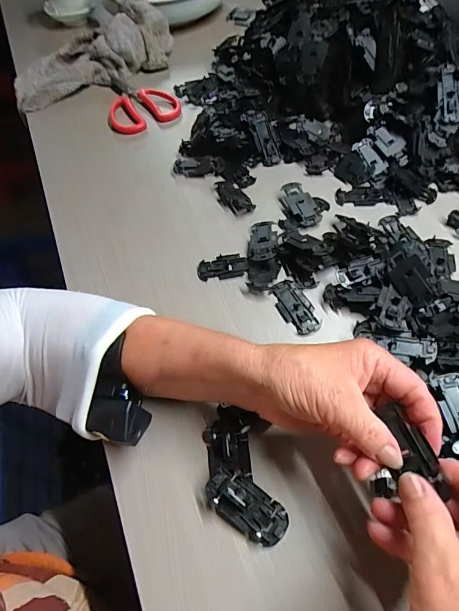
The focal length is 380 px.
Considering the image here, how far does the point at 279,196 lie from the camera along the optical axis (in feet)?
1.510

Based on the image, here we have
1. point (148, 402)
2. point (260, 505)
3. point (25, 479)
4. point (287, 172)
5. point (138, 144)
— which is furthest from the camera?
point (25, 479)

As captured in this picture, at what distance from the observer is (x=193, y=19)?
71.1cm

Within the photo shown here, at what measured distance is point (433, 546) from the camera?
0.178 metres

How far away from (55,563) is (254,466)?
243mm

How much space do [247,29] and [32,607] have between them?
2.316 ft

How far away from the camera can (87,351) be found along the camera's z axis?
0.917 feet

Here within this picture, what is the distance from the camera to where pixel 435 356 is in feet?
1.009

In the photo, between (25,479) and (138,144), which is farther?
(25,479)

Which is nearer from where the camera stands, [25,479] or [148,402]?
[148,402]

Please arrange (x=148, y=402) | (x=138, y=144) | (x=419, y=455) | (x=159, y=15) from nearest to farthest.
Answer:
1. (x=419, y=455)
2. (x=148, y=402)
3. (x=138, y=144)
4. (x=159, y=15)

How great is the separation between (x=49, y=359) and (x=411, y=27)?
54.5cm

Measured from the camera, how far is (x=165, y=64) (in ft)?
2.104

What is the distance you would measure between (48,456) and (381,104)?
3.151ft

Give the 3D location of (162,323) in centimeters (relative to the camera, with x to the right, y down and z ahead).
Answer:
(-5.1, 1.5, 29.0)

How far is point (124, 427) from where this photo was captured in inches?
10.96

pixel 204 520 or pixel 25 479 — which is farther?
pixel 25 479

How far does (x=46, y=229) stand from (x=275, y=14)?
125.3 centimetres

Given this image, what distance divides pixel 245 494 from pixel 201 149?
42.2 cm

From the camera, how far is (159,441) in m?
0.306

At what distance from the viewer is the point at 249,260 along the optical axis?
41.4 centimetres

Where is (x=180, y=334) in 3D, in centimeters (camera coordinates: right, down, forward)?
(-3.6, 2.2, 28.0)

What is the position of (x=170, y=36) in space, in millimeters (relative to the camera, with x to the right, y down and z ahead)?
(-95, -433, 664)
